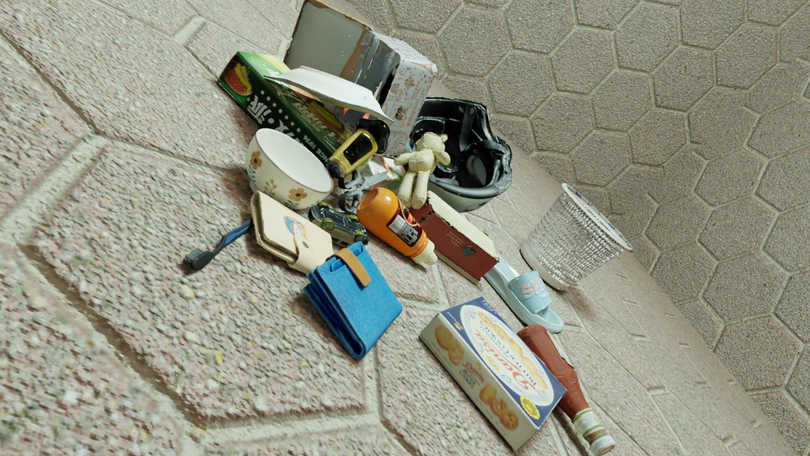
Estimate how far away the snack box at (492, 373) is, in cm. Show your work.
Edges: (440, 312), (540, 429)
Real span ~ 20.5 cm
Span in the image = sqrt((540 - 440)**2 + (429 - 312)**2) = 154 px
Focal length ~ 580 px
Depth = focal length * real span / span in the image = 580 * 20.5 / 154 = 77.2 cm
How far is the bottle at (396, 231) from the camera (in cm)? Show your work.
Edges: (371, 189), (432, 265)
Real span ~ 14.6 cm
Span in the image = sqrt((432 - 371)**2 + (265 - 189)**2) = 97 px
Depth = focal length * real span / span in the image = 580 * 14.6 / 97 = 87.3 cm
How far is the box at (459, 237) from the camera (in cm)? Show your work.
Edges: (412, 208), (489, 270)
Real span ~ 17.2 cm
Span in the image = sqrt((489 - 412)**2 + (270 - 208)**2) = 99 px
Depth = focal length * real span / span in the image = 580 * 17.2 / 99 = 100.8 cm
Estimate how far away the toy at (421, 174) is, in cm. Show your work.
Edges: (444, 134), (401, 203)
Real span ~ 14.0 cm
Span in the image = sqrt((444 - 401)**2 + (203 - 134)**2) = 81 px
Depth = focal length * real span / span in the image = 580 * 14.0 / 81 = 100.2 cm
